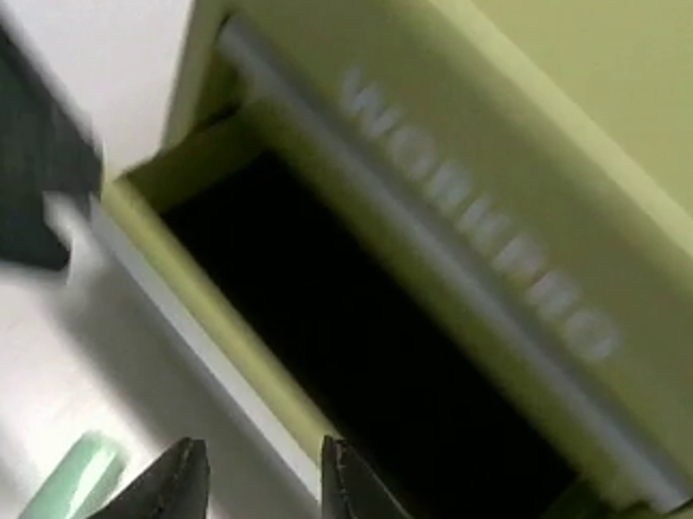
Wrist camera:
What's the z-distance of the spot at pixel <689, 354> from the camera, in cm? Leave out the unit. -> 25
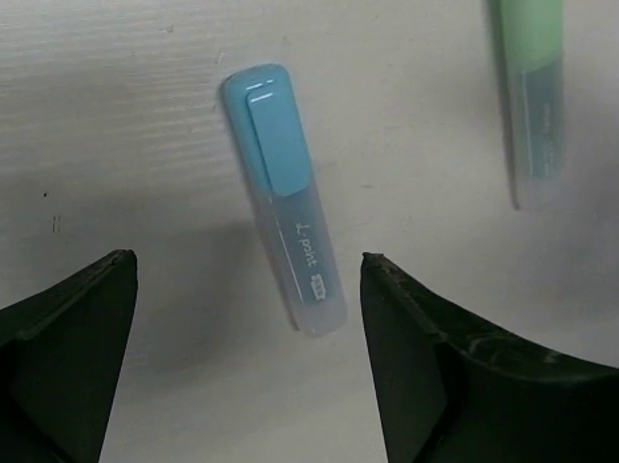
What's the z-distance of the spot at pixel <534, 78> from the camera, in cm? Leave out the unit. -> 22
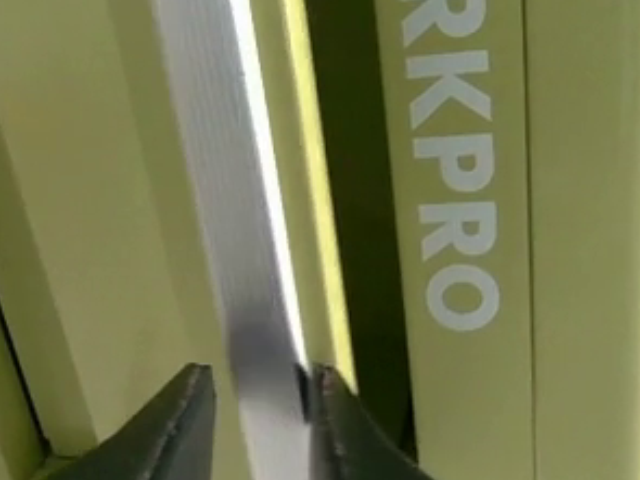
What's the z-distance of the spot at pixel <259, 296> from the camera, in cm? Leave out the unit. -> 15
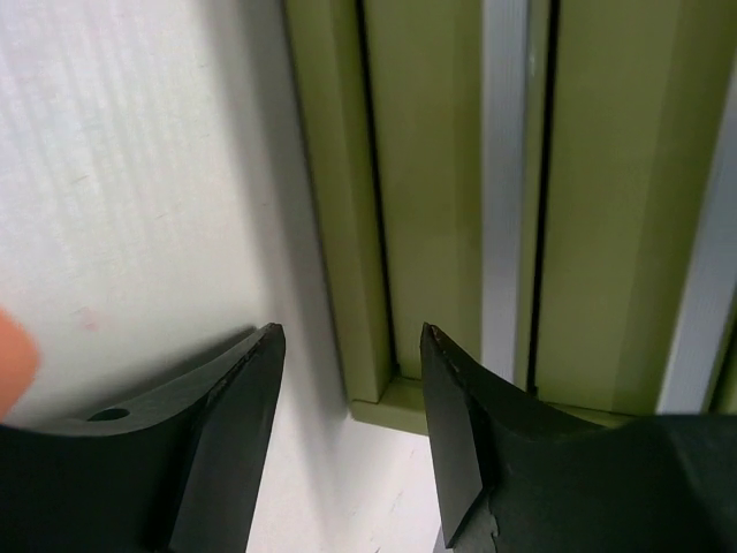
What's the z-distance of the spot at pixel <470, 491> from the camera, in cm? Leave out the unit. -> 8
